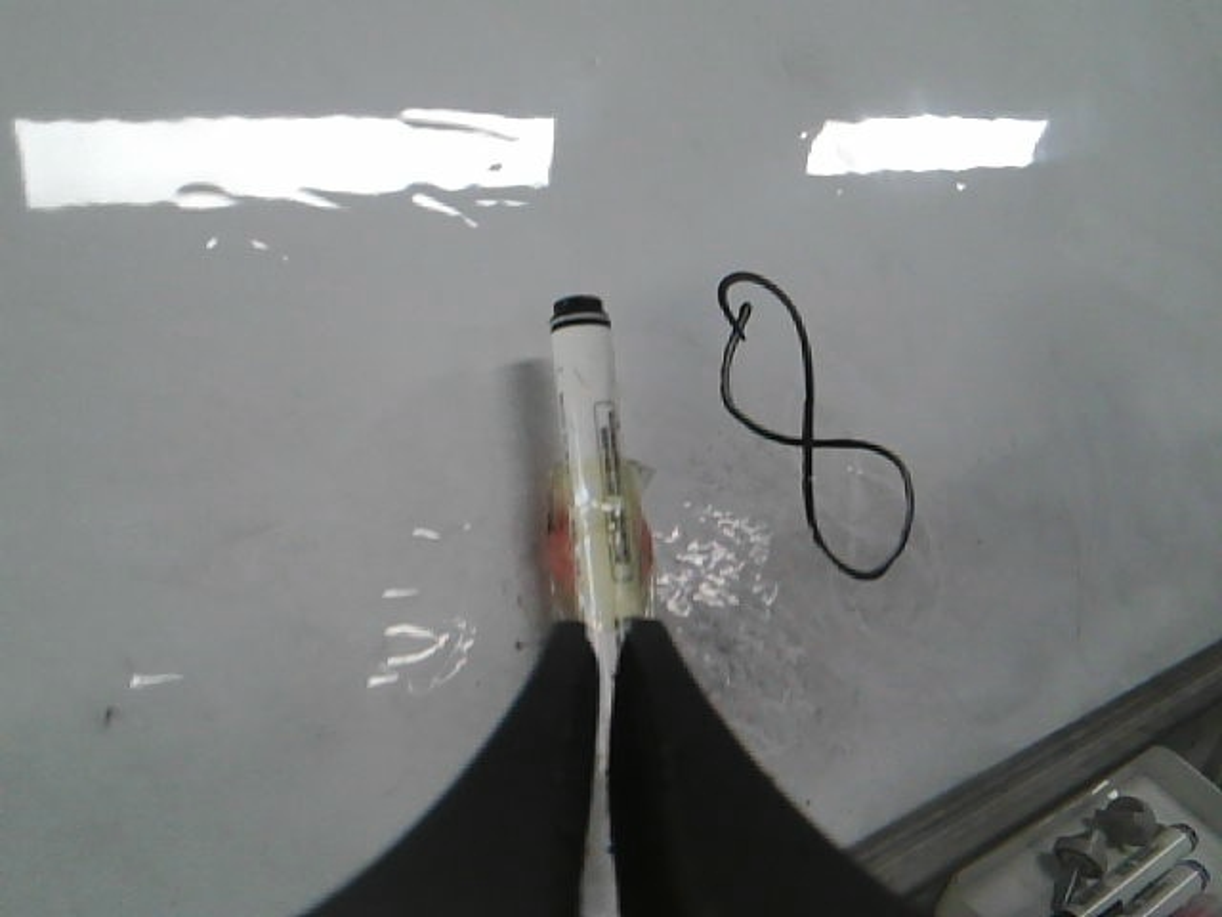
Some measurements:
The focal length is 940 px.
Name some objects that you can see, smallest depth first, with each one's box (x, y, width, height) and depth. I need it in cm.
- metal bolt: [1052, 829, 55, 84], 49.2 cm
- metal bolt: [1094, 797, 67, 49], 52.0 cm

